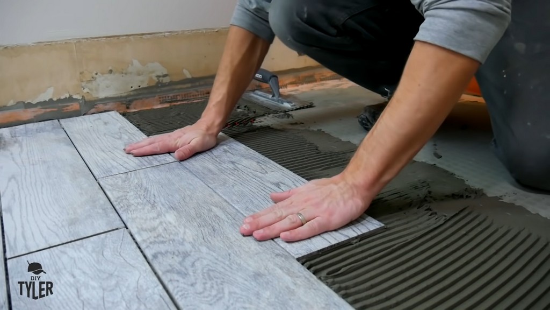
**At what distance from the camera does the notched trowel appear? Roughly is fine. Don't use digits.**
Five feet

